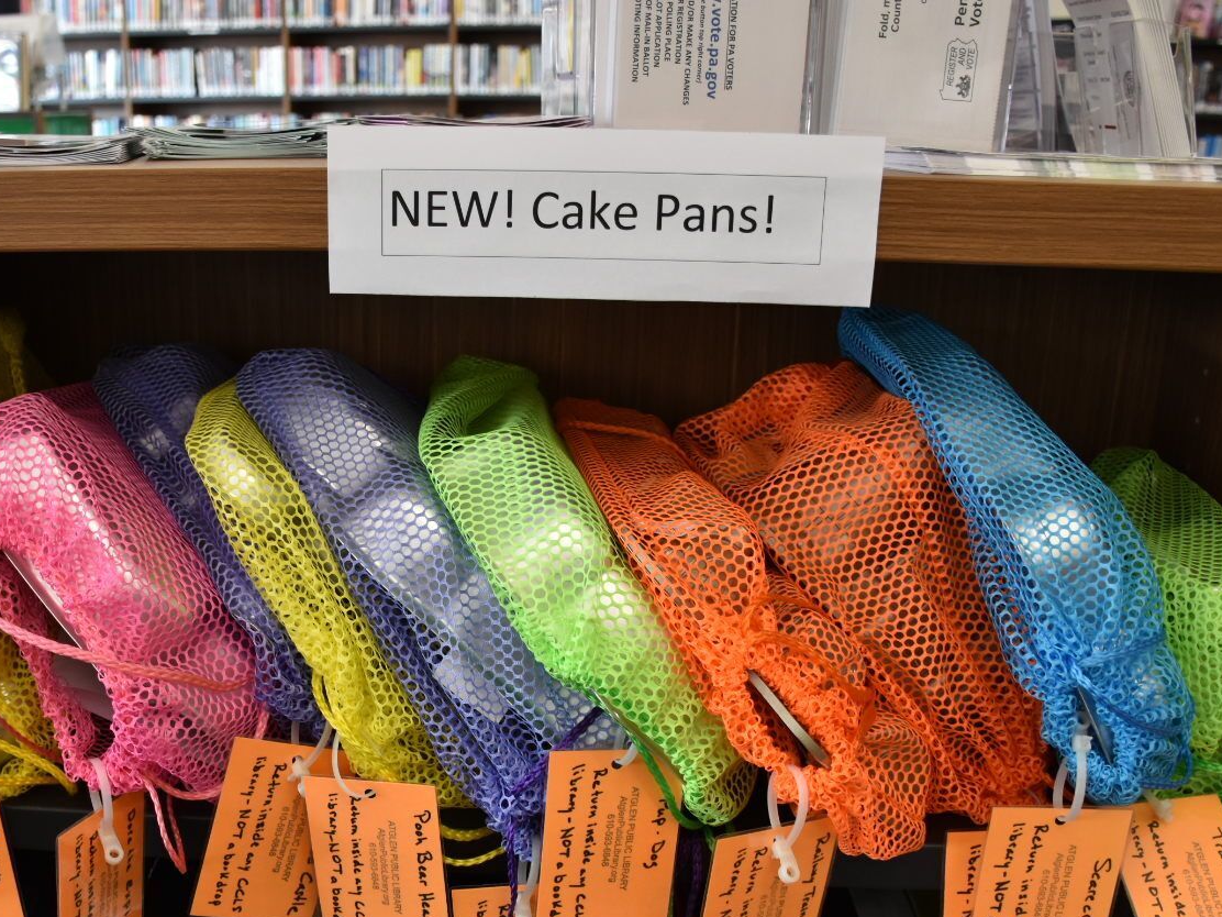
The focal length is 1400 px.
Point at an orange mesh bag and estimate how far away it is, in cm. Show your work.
Location: (880, 566)
Opposite edges: (766, 378), (1026, 802)
Span in the image = sqrt((1026 - 766)^2 + (802 - 378)^2) = 497 px
True span ≈ 27.4 cm
Depth = focal length * true span / span in the image = 1400 * 27.4 / 497 = 77.2 cm
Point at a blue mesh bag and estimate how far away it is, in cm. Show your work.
Location: (417, 579)
Opposite edges: (286, 351), (531, 839)
Span in the image = sqrt((531 - 286)^2 + (839 - 351)^2) = 546 px
True span ≈ 30.3 cm
Depth = focal length * true span / span in the image = 1400 * 30.3 / 546 = 77.7 cm
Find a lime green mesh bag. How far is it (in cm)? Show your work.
Location: (568, 572)
Opposite edges: (441, 376), (725, 821)
Span in the image = sqrt((725 - 441)^2 + (821 - 376)^2) = 528 px
True span ≈ 27.4 cm
Depth = focal length * true span / span in the image = 1400 * 27.4 / 528 = 72.7 cm
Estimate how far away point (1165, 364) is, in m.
0.964
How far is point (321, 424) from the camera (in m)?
0.801
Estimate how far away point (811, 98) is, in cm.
76.4
